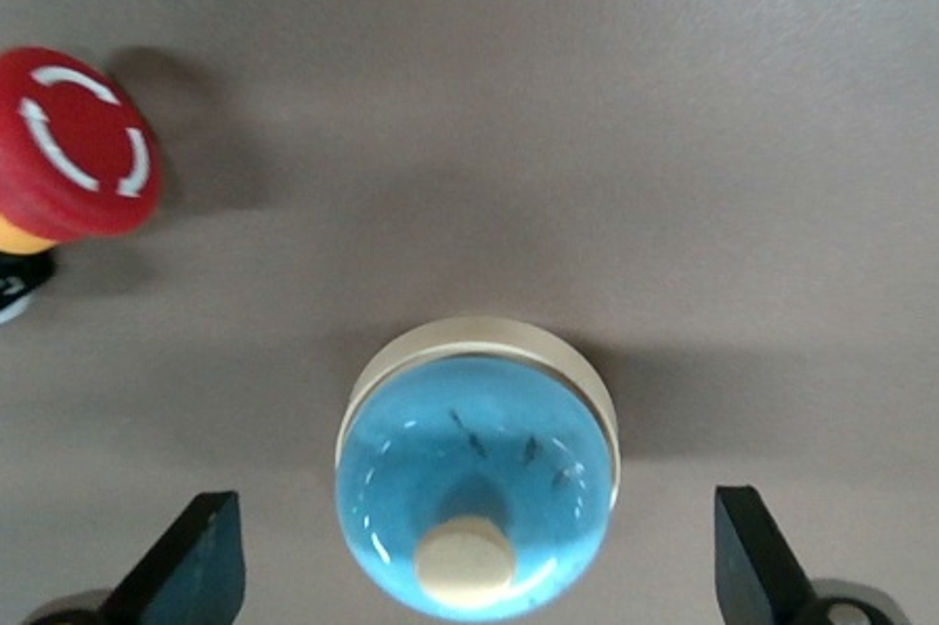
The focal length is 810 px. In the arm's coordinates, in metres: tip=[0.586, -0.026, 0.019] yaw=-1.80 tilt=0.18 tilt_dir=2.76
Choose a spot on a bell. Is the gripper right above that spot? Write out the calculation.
Bell: at (478, 475)
Where the gripper would land: (477, 504)
Offset right in the picture ≈ 0.002 m
Offset up in the picture ≈ 0.011 m
Picture right, in the arm's axes = (cos(yaw), sin(yaw)) = (cos(-1.80), sin(-1.80)) = (-0.227, -0.974)
Picture up, in the arm's axes = (-sin(yaw), cos(yaw)) = (0.974, -0.227)
Move = offset right * picture right + offset up * picture up = 0.002 * (-0.227, -0.974) + 0.011 * (0.974, -0.227) = (0.010, -0.004) m
Goal = tip + move = (0.586, -0.026) + (0.010, -0.004) = (0.596, -0.030) m
Distance to move = sqrt(0.010^2 + (-0.004)^2) = 0.011 m
Lined up (within 0.02 m)? 0.011 < 0.02, so yes
